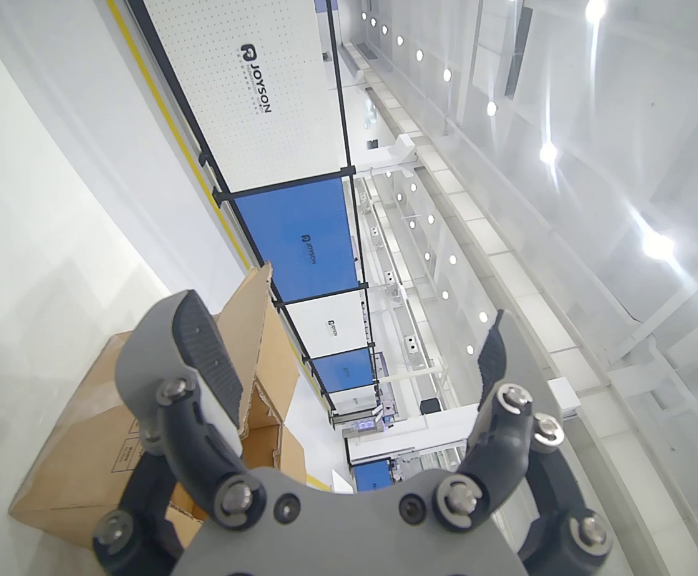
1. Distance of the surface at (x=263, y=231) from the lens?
Depth: 9.3 ft.
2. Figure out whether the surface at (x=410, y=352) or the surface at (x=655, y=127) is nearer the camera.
The nearer one is the surface at (x=655, y=127).
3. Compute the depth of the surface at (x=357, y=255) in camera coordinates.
Maybe 10.5 ft.
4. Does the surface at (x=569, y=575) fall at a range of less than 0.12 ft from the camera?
No.
